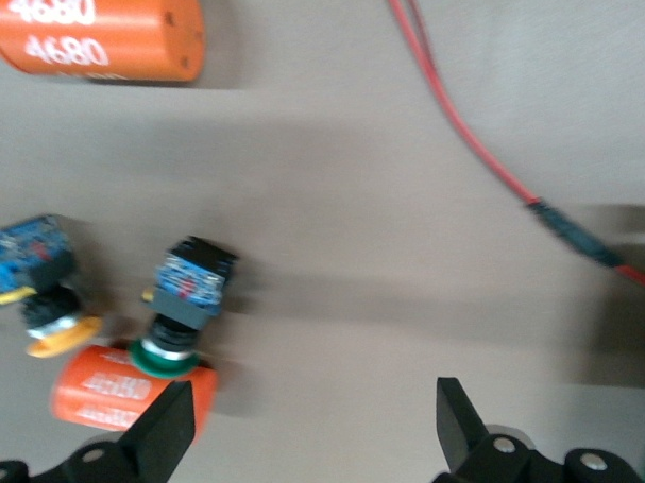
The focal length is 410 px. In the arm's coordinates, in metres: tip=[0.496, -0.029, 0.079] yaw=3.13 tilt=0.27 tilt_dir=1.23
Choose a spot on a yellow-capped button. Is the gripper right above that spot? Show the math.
Yellow-capped button: pixel (44, 292)
Where the gripper would land: (338, 285)
Offset right in the picture ≈ -0.170 m
Offset up in the picture ≈ 0.005 m
Picture right, in the arm's axes = (cos(yaw), sin(yaw)) = (cos(3.13), sin(3.13)) = (-1.000, 0.012)
Picture up, in the arm's axes = (-sin(yaw), cos(yaw)) = (-0.012, -1.000)
Move = offset right * picture right + offset up * picture up = -0.170 * (-1.000, 0.012) + 0.005 * (-0.012, -1.000) = (0.170, -0.007) m
Goal = tip + move = (0.496, -0.029) + (0.170, -0.007) = (0.666, -0.036) m
Distance to move = sqrt(0.170^2 + (-0.007)^2) = 0.170 m
Lined up (within 0.02 m)? 0.170 >= 0.02, so no
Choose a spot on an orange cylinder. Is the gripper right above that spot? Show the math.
Orange cylinder: pixel (101, 27)
Where the gripper would land: (338, 285)
Offset right in the picture ≈ -0.094 m
Offset up in the picture ≈ 0.140 m
Picture right, in the arm's axes = (cos(yaw), sin(yaw)) = (cos(3.13), sin(3.13)) = (-1.000, 0.012)
Picture up, in the arm's axes = (-sin(yaw), cos(yaw)) = (-0.012, -1.000)
Move = offset right * picture right + offset up * picture up = -0.094 * (-1.000, 0.012) + 0.140 * (-0.012, -1.000) = (0.092, -0.141) m
Goal = tip + move = (0.496, -0.029) + (0.092, -0.141) = (0.588, -0.170) m
Distance to move = sqrt(0.092^2 + (-0.141)^2) = 0.168 m
Lined up (within 0.02 m)? 0.168 >= 0.02, so no
